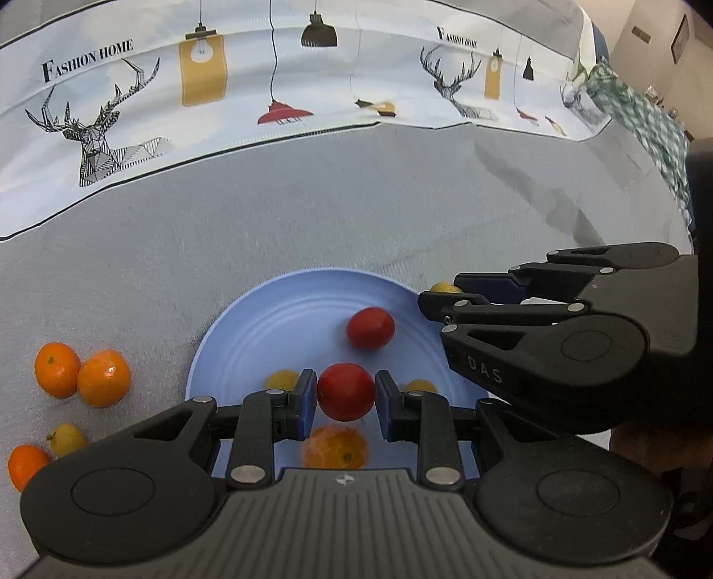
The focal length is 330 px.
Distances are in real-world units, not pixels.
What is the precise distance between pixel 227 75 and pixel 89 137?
202 millimetres

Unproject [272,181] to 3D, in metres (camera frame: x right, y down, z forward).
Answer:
(-0.078, -0.120, 0.321)

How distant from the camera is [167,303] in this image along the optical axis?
229 millimetres

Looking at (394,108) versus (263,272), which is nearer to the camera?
(263,272)

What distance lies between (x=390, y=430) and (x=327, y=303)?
157 millimetres

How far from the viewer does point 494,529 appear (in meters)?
0.043

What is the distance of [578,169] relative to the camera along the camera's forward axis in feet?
1.858

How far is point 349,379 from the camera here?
149 millimetres

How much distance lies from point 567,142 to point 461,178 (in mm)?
556

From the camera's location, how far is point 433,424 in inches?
3.28

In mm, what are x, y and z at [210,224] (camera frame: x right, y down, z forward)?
(-124, -66, 277)

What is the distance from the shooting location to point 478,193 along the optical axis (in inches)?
15.24

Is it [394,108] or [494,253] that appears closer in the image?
[494,253]

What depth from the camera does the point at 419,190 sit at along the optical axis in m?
0.361

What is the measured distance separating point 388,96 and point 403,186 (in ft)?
0.822

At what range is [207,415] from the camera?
84 mm

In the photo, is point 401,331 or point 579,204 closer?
point 401,331
